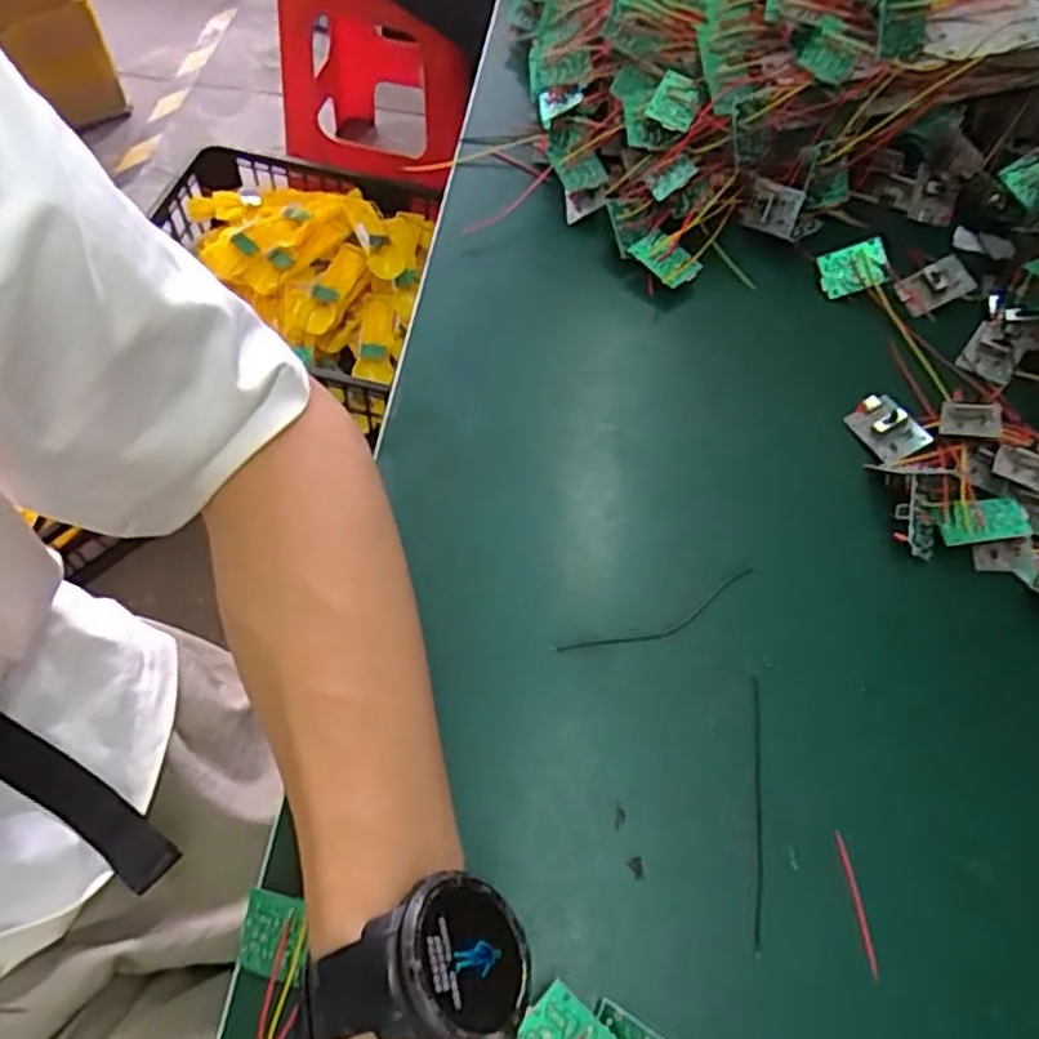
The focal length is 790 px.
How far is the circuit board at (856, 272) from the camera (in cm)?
45.3
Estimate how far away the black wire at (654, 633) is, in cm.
34.7
